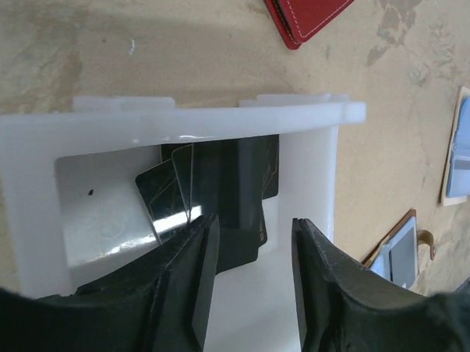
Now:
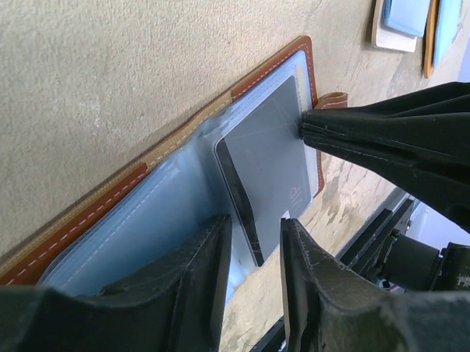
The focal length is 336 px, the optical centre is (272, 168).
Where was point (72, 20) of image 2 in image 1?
[364, 221]
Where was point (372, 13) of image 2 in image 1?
[441, 191]
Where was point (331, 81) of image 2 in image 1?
[422, 224]
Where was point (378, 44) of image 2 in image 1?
[445, 205]
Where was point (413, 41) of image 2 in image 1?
[465, 197]
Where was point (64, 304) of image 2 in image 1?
on the gripper
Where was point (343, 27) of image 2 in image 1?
[428, 201]
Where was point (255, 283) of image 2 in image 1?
hidden
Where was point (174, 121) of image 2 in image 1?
[375, 244]
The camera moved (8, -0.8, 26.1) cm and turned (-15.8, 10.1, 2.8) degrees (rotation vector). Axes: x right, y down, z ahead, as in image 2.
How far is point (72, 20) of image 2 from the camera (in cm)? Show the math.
Same point in image 1: (364, 221)
Lens distortion: small
With the camera's turn undone = (364, 221) rotated by (15.8, -10.1, -2.8) degrees = (302, 124)
Parallax in x = 302 - 72 = 230 px
Pixels from centre = 302 - 272 = 30 px
Depth = (focal length * move right - pixels from centre * move ahead) / parallax = (336 * 8 - 30 * 26.1) / 230 = (2688 - 783) / 230 = 1905 / 230 = 8.3 cm
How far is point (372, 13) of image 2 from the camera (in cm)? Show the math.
Same point in image 1: (441, 191)
Lens distortion: small
With the camera's turn undone = (441, 191) rotated by (15.8, -10.1, -2.8) degrees = (373, 92)
Parallax in y = 92 - 13 = 79 px
Pixels from centre = 92 - 168 = -76 px
Depth = (focal length * move down - pixels from centre * move ahead) / parallax = (336 * (-0.8) - (-76) * 26.1) / 79 = (-268.8 - (-1983.6)) / 79 = 1714.8 / 79 = 21.7 cm
